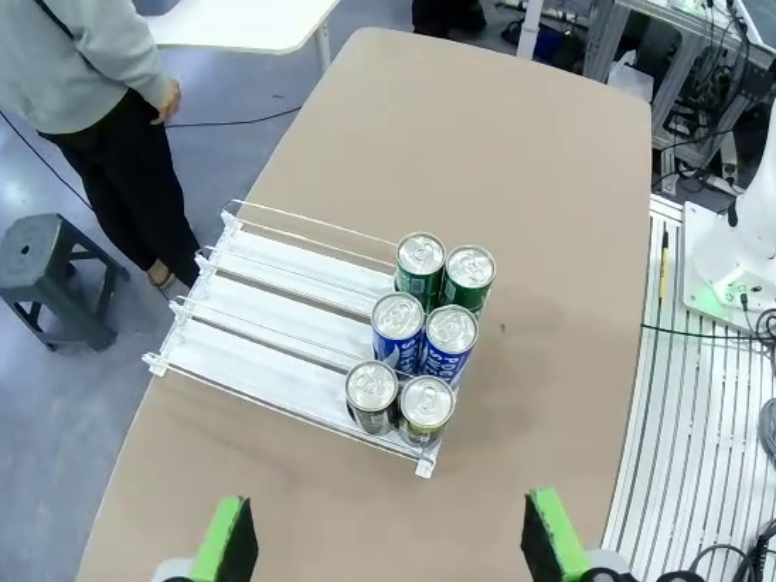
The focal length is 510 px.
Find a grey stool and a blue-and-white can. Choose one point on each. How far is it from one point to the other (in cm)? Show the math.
Grey stool: pixel (30, 272), depth ≈ 123.0 cm
Blue-and-white can: pixel (398, 317), depth ≈ 49.6 cm
Difference across the image ≈ 108.3 cm
Depth difference = 123.0 − 49.6 = 73.4 cm
Total distance = √(difference across the image² + depth difference²) = √(108.3² + 73.4²) = 130.8 cm
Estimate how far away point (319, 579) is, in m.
0.533
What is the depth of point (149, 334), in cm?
161.0
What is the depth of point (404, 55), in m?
0.855
